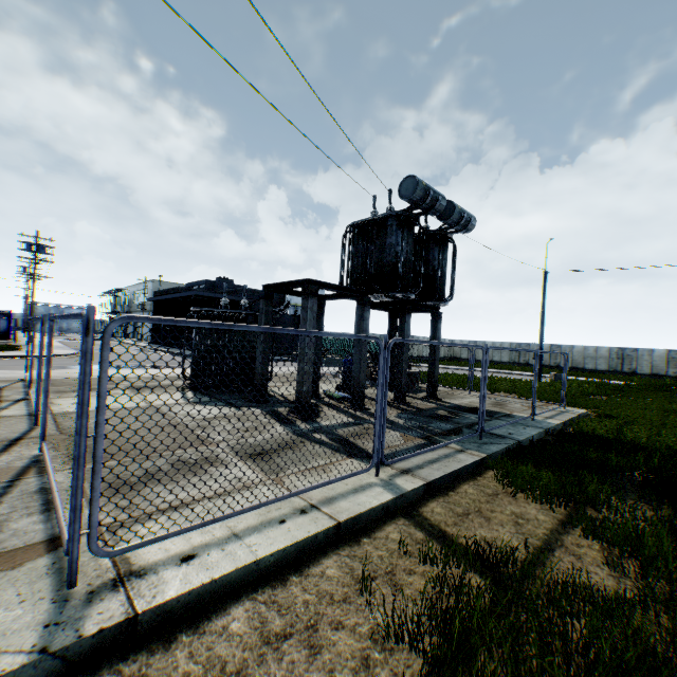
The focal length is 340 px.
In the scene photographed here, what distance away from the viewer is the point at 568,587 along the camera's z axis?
3.29 metres

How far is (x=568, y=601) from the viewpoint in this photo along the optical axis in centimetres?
286

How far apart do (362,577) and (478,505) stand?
2.71m

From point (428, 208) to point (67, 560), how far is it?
39.4ft

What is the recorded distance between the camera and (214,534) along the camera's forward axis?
3482 mm

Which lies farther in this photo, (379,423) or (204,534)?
(379,423)

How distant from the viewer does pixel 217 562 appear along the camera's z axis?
10.1 feet

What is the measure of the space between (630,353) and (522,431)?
40865 millimetres

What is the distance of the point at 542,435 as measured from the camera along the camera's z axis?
30.1ft

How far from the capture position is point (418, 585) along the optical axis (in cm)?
319

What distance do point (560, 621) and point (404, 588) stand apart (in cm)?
129

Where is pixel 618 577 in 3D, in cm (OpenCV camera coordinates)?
(289, 247, 350)

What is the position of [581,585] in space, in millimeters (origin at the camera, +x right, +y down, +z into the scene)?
(2244, 2283, 3129)

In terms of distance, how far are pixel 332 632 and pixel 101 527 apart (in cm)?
257

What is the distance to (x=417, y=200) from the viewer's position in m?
11.0

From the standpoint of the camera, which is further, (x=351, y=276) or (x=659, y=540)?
(x=351, y=276)

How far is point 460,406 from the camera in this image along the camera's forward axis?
1211 cm

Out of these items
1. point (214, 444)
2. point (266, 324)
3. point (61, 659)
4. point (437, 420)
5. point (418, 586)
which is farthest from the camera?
point (266, 324)

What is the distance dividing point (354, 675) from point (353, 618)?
1.55 feet

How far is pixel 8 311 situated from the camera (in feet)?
113

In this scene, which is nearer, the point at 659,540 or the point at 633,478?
the point at 659,540

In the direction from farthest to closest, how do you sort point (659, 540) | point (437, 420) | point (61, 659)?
point (437, 420) → point (659, 540) → point (61, 659)

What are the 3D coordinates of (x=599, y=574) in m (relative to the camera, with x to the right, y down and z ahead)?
(2.71, 2.45, 3.51)
